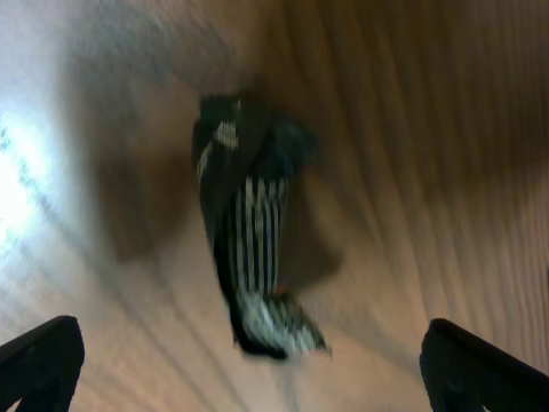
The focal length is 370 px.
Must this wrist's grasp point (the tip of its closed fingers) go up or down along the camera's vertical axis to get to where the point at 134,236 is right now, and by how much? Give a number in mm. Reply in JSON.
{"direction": "up", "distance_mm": 25}

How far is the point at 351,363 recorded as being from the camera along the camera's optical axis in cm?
16.6

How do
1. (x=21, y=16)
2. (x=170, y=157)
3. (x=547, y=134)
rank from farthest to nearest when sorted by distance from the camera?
(x=547, y=134), (x=170, y=157), (x=21, y=16)

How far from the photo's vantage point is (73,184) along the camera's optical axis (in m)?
0.097

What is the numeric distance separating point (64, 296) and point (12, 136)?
5.2 centimetres

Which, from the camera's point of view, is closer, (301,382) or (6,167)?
(6,167)

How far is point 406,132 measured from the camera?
118mm

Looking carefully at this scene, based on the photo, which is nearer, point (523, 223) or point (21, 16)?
point (21, 16)

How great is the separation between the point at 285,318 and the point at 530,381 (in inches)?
2.07

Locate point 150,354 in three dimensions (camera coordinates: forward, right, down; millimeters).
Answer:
(132, -45, 54)

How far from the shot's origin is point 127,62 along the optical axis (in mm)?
87

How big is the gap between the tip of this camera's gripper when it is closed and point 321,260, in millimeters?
48

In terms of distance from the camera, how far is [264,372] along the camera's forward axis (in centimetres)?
15.3

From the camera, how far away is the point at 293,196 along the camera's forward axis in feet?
0.386

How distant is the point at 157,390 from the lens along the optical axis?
14.2 centimetres

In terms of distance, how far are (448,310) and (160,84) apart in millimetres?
150

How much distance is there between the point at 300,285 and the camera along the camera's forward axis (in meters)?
0.136

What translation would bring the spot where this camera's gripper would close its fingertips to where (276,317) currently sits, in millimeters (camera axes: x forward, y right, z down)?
(2, 8, -5)

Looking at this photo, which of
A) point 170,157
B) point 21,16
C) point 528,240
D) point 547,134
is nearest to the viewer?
point 21,16

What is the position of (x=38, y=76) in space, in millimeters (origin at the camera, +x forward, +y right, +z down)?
(83, -56, -31)

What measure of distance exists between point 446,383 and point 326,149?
67mm

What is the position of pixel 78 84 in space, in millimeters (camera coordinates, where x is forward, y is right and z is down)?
(86, -47, -29)

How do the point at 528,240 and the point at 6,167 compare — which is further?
the point at 528,240

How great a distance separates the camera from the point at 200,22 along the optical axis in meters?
0.088

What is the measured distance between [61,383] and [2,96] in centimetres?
7.0

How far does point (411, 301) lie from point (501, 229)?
0.045 meters

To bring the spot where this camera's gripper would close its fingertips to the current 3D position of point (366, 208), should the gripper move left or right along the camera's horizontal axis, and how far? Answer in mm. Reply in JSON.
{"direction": "right", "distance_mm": 39}
